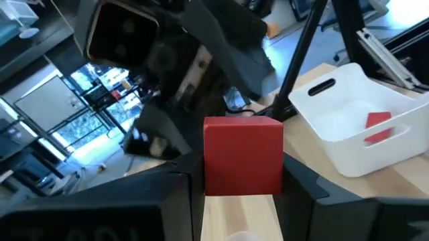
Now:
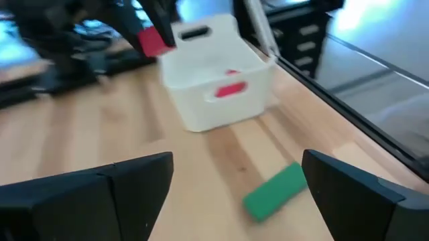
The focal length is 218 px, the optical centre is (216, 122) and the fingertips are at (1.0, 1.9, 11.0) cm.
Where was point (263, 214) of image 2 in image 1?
out of view
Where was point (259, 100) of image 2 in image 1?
[421, 136]
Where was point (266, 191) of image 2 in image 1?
out of view
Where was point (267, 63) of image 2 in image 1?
[418, 99]
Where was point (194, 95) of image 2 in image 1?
[352, 144]
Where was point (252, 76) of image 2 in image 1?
[412, 115]
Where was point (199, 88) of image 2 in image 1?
[358, 137]
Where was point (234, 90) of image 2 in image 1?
[393, 132]
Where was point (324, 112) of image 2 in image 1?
out of view
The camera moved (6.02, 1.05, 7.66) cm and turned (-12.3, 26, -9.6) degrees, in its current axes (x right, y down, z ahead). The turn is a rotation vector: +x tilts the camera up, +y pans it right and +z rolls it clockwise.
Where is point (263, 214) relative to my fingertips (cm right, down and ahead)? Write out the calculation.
Match in image 1: out of view, so can't triangulate
Depth ≈ 20.0 cm
Right of the camera = (x - centre x) * depth / focal length = (263 - 216) * 20.0 / 218 = 4.3 cm
Down from the camera = (y - centre y) * depth / focal length = (214 - 122) * 20.0 / 218 = 8.4 cm
Offset = (right, down, depth) - fingertips = (4.3, 8.4, 20.0) - (1.0, 1.9, 11.0) = (3.3, 6.5, 9.0) cm
Would closing now pinch that exact spot? no
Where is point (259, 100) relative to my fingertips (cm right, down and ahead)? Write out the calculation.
Match in image 1: (421, 136)
Lens distortion: small, but the parallax is too slight for a reliable depth
Depth ≈ 28.2 cm
Right of the camera = (x - centre x) * depth / focal length = (259 - 216) * 28.2 / 218 = 5.6 cm
Down from the camera = (y - centre y) * depth / focal length = (100 - 122) * 28.2 / 218 = -2.8 cm
Offset = (right, down, depth) - fingertips = (5.6, -2.8, 28.2) - (1.0, 1.9, 11.0) = (4.6, -4.7, 17.2) cm
Would closing now pinch that exact spot? no
